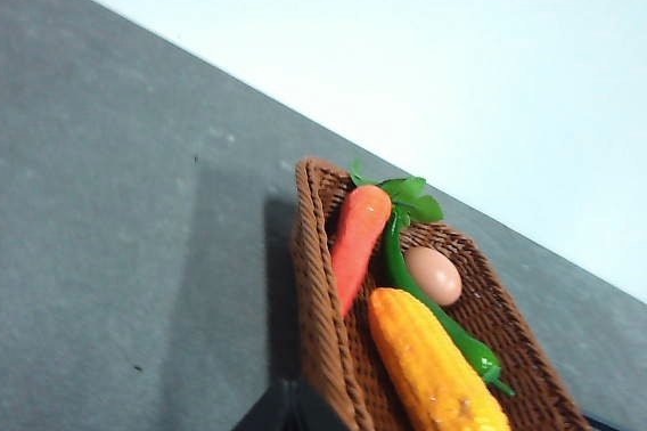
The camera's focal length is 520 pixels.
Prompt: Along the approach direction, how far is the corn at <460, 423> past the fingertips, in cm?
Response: Approximately 12.7cm.

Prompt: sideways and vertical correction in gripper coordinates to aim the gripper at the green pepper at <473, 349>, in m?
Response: Right 0.128m / down 0.113m.

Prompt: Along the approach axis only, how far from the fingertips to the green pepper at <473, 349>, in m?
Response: Approximately 0.220m.

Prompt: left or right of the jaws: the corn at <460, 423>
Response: Right.

